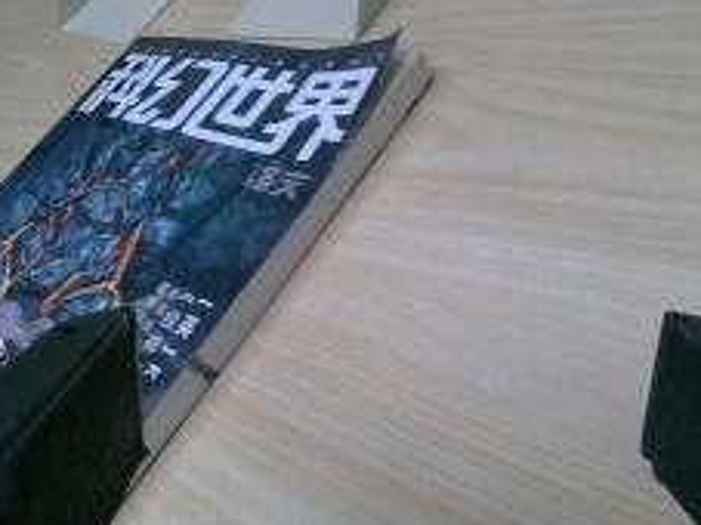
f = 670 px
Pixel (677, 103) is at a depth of 192 mm.
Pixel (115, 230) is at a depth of 247 mm.
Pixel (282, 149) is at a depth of 235 mm.
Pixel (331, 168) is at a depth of 216 mm.
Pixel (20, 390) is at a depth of 71 mm.
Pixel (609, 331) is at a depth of 159 mm.
